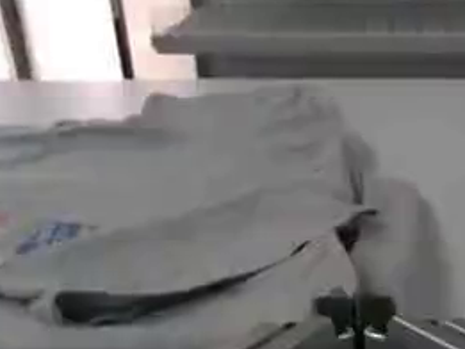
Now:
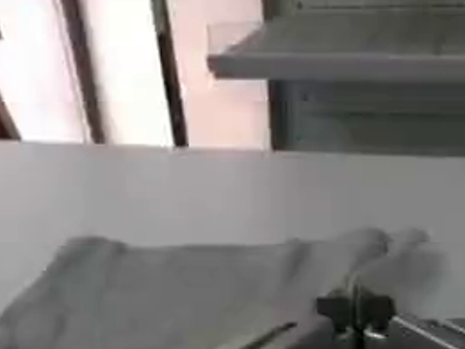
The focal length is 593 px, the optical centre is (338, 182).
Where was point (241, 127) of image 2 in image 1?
hidden
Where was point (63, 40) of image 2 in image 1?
out of view
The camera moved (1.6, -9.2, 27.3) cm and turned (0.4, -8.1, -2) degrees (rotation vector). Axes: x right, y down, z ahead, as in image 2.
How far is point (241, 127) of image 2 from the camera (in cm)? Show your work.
Same point in image 1: hidden, so can't triangulate
Depth by eye ≈ 169.3 cm
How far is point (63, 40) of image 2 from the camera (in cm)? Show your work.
Same point in image 1: out of view, so can't triangulate
Depth by eye ≈ 177.1 cm
